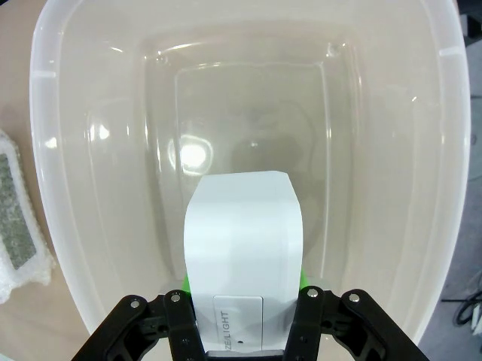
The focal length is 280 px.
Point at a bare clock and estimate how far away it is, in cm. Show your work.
Location: (242, 226)
Endpoints: (185, 263), (301, 263)
Apparent span = 301 - 185 = 116 px
Actual span ≈ 4.2 cm
Depth = focal length · actual span / apparent span = 280 · 4.2 / 116 = 10.1 cm
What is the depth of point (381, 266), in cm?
18.7
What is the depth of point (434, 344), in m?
1.41
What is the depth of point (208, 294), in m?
0.10
